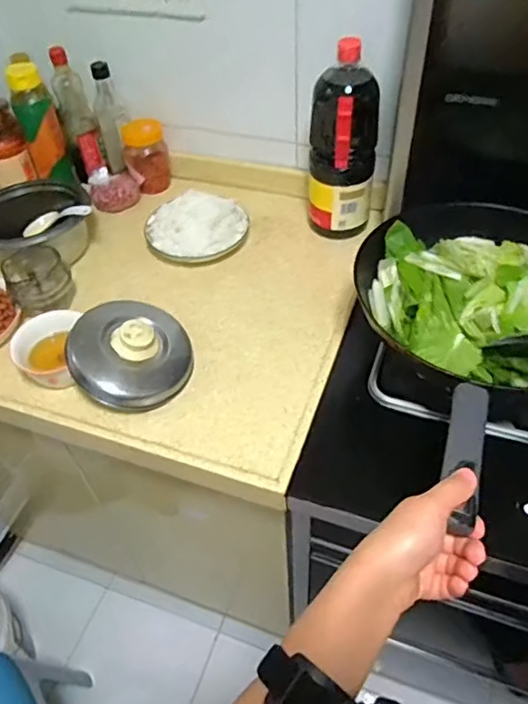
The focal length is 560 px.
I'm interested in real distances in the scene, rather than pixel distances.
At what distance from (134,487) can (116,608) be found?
0.295 meters

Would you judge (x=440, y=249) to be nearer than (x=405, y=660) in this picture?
Yes

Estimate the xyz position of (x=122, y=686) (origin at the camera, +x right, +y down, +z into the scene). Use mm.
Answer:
(-322, 764, 1286)

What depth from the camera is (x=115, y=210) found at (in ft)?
3.357

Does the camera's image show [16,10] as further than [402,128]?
Yes

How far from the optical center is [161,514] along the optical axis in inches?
54.11

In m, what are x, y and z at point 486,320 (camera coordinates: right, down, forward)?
(0.266, -0.037, 0.673)

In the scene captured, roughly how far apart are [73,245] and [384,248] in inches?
18.90

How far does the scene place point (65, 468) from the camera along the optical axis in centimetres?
139.0

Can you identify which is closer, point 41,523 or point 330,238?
point 330,238

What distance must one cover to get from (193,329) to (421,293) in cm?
33.6

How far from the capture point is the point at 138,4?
0.913 metres

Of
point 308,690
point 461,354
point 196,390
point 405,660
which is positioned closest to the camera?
point 308,690

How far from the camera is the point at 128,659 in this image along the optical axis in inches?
51.91

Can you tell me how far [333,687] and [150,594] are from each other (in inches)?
45.80

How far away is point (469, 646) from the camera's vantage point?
1.226m

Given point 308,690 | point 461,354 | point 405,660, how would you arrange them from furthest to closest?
point 405,660 → point 461,354 → point 308,690

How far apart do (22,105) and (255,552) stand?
1013mm

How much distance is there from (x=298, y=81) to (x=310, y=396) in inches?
21.04

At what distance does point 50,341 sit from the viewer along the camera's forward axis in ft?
2.560

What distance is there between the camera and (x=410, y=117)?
31.87 inches

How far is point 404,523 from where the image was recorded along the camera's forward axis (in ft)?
1.287

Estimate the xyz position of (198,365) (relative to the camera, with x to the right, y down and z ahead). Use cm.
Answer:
(-9.3, 1.9, 79.9)
